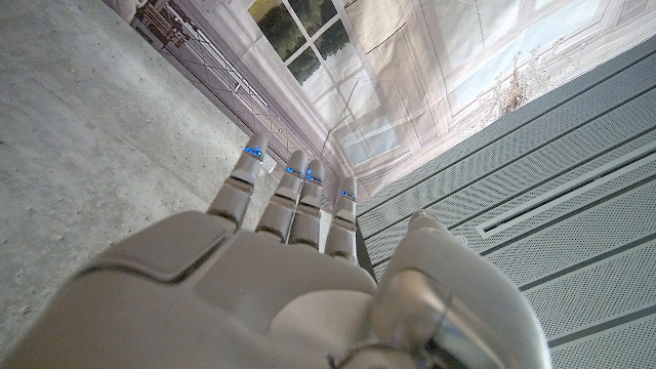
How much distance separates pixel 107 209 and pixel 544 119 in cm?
201.4

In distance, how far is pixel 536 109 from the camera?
1468 millimetres

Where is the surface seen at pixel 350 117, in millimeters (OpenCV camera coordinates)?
(55, -212, 695)

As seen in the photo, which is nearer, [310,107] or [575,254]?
[310,107]

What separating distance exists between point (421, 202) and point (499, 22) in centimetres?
111.2

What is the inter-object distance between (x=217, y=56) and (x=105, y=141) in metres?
0.28

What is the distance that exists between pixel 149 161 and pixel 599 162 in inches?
74.22

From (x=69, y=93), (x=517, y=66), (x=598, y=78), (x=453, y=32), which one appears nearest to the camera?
(x=69, y=93)

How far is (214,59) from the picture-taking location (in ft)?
1.73

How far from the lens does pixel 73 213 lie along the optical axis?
317mm

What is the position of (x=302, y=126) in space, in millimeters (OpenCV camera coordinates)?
(-90, -189, 706)

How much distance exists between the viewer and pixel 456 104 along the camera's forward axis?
0.66 metres

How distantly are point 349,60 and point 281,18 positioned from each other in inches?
7.17

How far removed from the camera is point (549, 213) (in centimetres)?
116.4

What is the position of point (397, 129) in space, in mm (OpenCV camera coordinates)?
(200, -178, 697)

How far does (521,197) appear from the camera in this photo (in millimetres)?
1263

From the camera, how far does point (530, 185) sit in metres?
1.27

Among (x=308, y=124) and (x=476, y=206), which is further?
(x=476, y=206)

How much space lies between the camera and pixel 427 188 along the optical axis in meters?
1.56

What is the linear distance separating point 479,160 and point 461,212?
0.37 m

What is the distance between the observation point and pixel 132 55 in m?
0.55

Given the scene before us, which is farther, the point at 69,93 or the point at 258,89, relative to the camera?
the point at 258,89

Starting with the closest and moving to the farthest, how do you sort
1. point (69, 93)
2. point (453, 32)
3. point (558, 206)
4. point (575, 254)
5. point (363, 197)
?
1. point (69, 93)
2. point (453, 32)
3. point (363, 197)
4. point (575, 254)
5. point (558, 206)
